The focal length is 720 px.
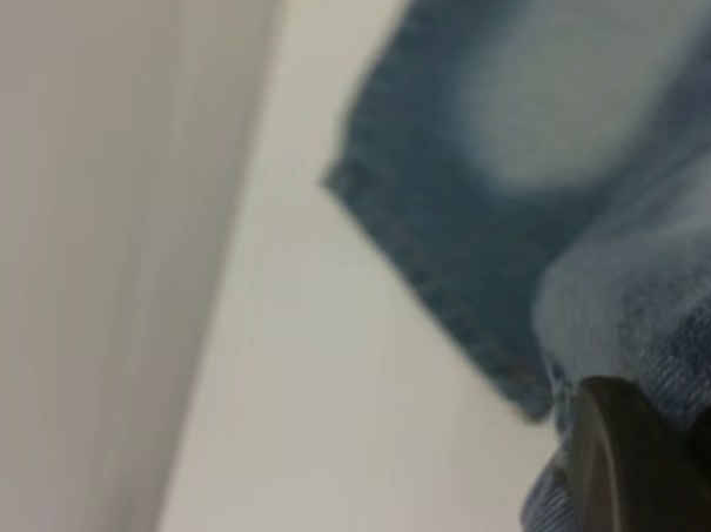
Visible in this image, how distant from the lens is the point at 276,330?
0.471m

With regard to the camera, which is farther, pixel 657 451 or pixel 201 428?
pixel 201 428

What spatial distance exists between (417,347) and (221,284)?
17.9 centimetres

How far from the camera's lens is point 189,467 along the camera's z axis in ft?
1.707

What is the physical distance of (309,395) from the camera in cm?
44.6

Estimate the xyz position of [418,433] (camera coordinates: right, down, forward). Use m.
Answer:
(0.034, 0.091, 0.389)

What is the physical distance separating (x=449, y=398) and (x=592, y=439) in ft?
0.912

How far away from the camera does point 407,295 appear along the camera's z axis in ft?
1.311

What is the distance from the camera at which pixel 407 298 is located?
401mm

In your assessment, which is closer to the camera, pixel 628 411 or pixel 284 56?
pixel 628 411

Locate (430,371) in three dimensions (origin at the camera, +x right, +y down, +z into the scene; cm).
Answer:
(4.1, 5.7, 38.7)

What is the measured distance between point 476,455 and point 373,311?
101mm

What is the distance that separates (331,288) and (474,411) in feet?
0.397

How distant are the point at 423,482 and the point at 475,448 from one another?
0.039 metres

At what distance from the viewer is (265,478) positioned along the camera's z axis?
1.530ft

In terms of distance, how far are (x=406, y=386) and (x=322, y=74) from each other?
0.207 meters

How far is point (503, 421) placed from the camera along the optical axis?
0.356m

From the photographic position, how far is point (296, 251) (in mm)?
464

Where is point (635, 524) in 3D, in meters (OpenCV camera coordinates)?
(0.032, 0.029, 0.082)

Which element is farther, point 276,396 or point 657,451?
point 276,396

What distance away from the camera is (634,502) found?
86 millimetres
